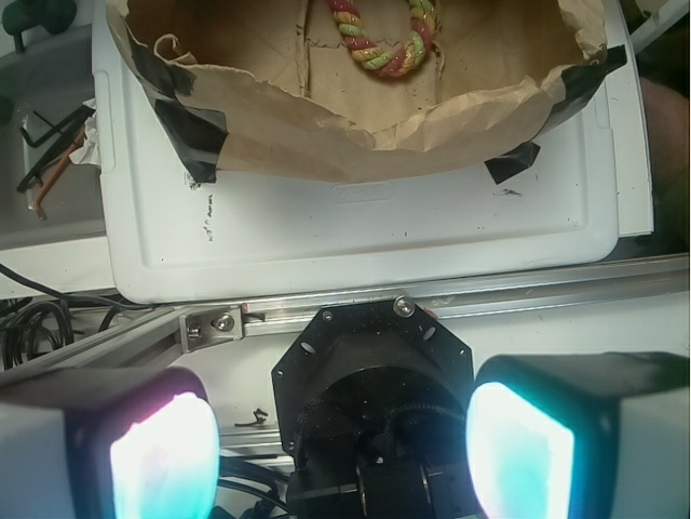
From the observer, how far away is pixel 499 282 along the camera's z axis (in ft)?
0.97

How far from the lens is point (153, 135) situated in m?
0.30

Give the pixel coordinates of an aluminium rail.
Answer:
[518, 290]

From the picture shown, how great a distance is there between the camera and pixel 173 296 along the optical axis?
0.979ft

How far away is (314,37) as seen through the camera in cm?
27.5
